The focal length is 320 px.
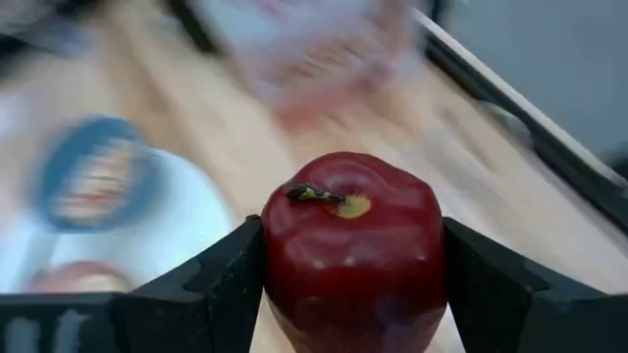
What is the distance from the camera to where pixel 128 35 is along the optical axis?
0.55m

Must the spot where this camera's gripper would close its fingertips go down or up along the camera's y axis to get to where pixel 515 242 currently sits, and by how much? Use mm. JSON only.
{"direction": "down", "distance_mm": 50}

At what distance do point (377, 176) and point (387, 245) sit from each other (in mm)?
25

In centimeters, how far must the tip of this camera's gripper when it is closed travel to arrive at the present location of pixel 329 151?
29.9

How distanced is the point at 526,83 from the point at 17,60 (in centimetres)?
85.1

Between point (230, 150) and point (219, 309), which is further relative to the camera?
point (230, 150)

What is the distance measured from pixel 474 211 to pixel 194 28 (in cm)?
44.7

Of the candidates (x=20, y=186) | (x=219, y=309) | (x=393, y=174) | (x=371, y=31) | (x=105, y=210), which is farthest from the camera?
(x=20, y=186)

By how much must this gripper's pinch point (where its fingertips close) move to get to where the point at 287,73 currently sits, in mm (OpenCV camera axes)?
(-44, -121, 206)

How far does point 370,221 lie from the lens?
90 millimetres

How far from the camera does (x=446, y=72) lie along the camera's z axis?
15.94 inches

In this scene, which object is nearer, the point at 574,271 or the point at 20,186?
the point at 574,271

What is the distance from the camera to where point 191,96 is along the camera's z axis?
47.7cm

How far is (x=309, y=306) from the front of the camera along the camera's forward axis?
85 mm

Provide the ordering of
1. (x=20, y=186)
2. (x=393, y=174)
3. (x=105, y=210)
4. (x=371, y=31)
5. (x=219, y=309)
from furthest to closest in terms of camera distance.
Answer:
(x=20, y=186), (x=105, y=210), (x=371, y=31), (x=393, y=174), (x=219, y=309)

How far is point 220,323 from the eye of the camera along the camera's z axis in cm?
7.0

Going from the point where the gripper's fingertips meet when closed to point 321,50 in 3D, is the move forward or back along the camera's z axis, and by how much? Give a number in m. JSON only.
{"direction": "forward", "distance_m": 0.195}

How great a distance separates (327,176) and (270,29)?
0.20 meters

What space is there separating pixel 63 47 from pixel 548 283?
30.12 inches

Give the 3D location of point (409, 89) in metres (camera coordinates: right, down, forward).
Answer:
(0.112, -0.111, 0.407)

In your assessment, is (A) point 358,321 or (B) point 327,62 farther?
(B) point 327,62

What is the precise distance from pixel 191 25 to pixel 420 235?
1.607 feet

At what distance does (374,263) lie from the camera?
83 mm

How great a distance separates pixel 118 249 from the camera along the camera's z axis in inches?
16.64

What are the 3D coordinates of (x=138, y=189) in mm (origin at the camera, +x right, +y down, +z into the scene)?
(-218, 15, 382)

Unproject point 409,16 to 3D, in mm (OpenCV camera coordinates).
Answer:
(86, -157, 312)

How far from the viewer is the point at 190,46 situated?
509 millimetres
